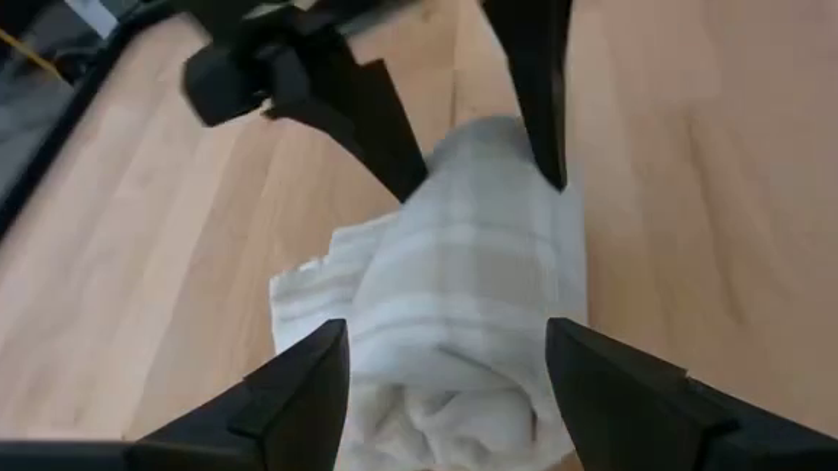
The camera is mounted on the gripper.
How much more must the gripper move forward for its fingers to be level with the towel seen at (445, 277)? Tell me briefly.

Something like 48 millimeters.

